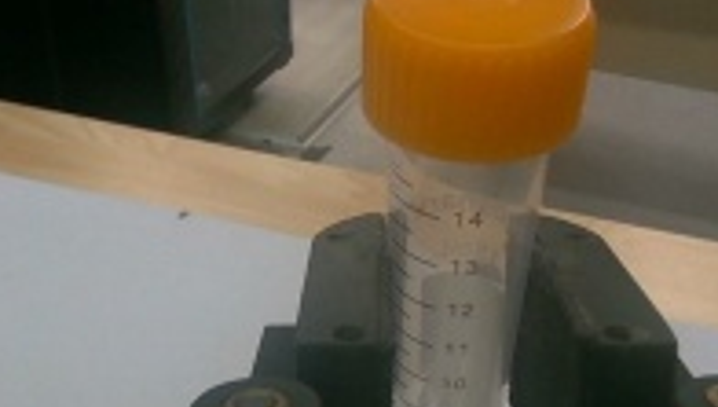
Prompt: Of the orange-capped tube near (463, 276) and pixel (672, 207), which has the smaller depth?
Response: the orange-capped tube near (463, 276)

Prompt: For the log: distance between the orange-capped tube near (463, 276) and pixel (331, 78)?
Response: 216.9 centimeters

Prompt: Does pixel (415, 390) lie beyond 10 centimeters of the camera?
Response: nope

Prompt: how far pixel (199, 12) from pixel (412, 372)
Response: 163.2 centimeters

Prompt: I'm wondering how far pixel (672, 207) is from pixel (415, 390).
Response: 171.1 centimeters

